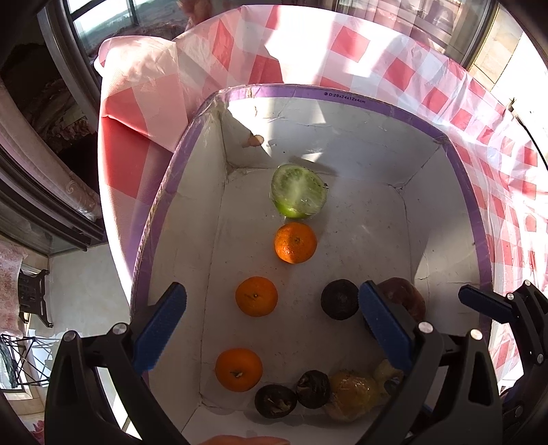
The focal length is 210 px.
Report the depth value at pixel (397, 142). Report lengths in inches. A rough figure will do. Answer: 7 inches
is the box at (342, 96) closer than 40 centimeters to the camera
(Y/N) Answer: Y
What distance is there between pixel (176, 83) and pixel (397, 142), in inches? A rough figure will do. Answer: 9 inches
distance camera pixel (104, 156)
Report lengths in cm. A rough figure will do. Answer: 8 centimeters
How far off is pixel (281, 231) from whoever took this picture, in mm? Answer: 204 millimeters
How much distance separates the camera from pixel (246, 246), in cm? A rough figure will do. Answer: 22 centimeters
